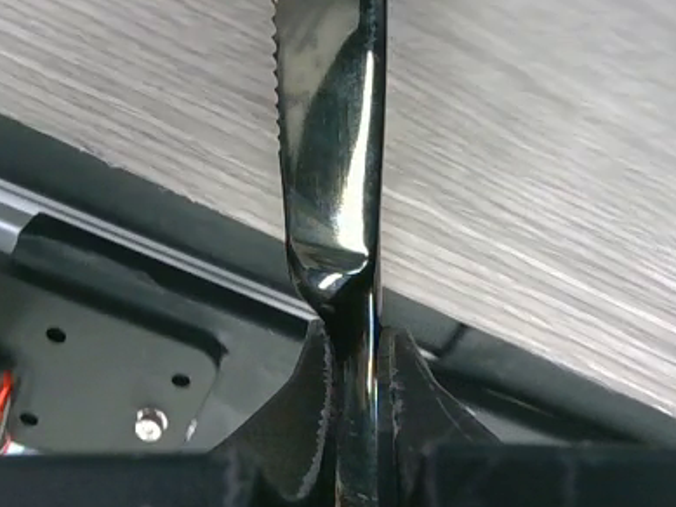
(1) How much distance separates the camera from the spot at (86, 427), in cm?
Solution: About 23.9 cm
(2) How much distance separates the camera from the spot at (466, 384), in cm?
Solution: About 23.3 cm
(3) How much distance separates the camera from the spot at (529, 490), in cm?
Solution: About 3.2 cm
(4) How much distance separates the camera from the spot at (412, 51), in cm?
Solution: About 17.1 cm
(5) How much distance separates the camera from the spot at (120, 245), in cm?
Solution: About 21.2 cm
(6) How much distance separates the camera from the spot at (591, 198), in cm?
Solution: About 18.9 cm
